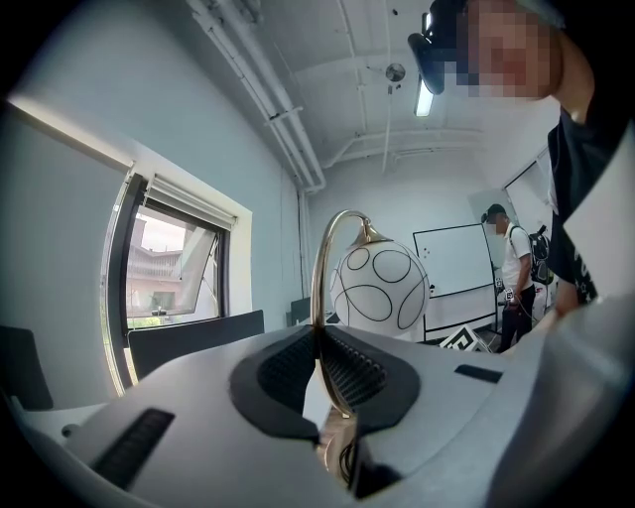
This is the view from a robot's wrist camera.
the surface at x=380, y=145 range from camera (centimetres): 216
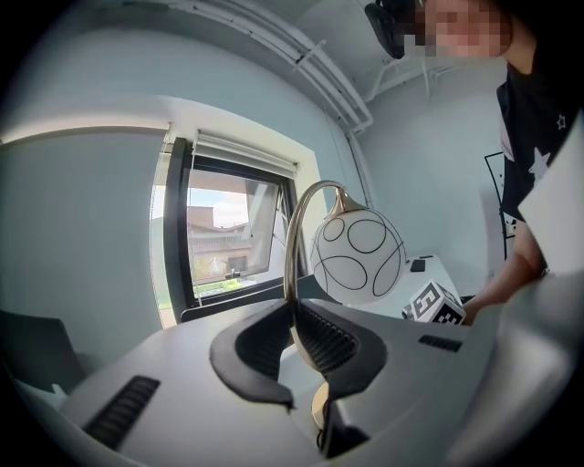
the surface at x=372, y=129 range from camera (centimetres): 165
